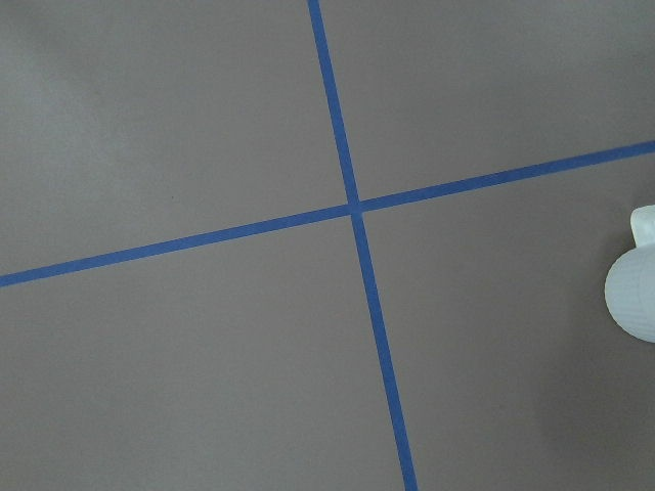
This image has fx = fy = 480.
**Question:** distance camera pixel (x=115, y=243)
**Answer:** 43.1 cm, roughly.

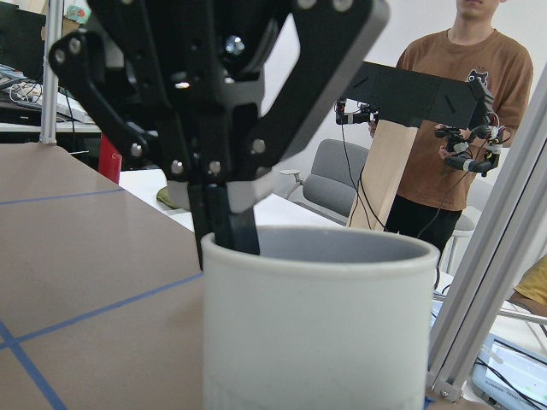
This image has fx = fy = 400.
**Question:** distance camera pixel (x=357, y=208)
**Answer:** 126.7 cm, roughly.

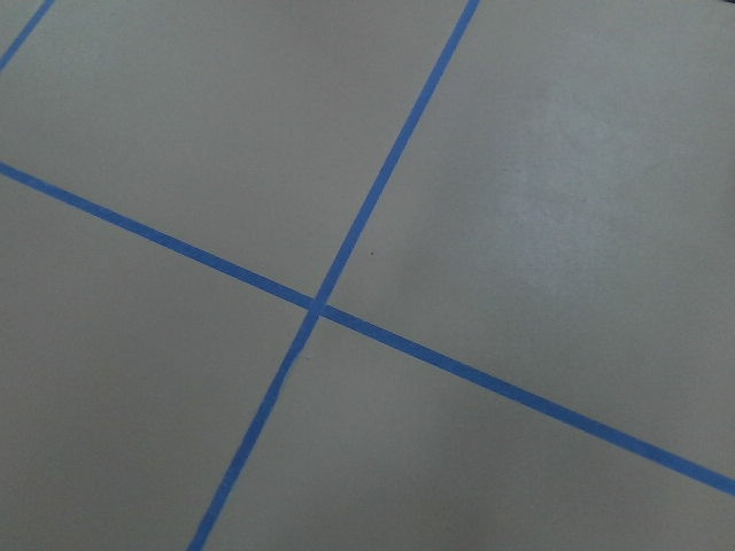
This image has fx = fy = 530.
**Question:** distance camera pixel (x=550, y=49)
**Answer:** 46.7 cm, roughly.

